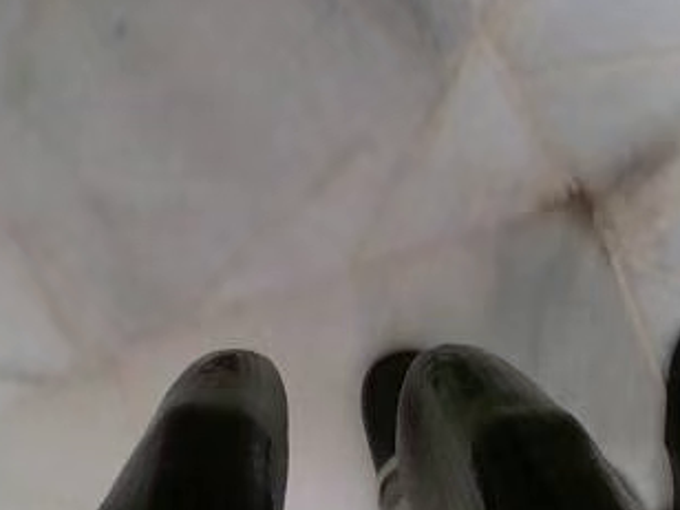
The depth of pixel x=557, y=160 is 0.670 m.
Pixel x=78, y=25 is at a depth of 0.701 m.
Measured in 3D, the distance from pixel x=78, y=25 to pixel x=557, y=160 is 0.379 m.
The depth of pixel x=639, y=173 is 0.667 m.
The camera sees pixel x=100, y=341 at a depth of 0.683 m.
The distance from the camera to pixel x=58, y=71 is 0.699 m.
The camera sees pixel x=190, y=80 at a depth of 0.691 m.
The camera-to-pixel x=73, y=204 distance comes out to 0.691 m.
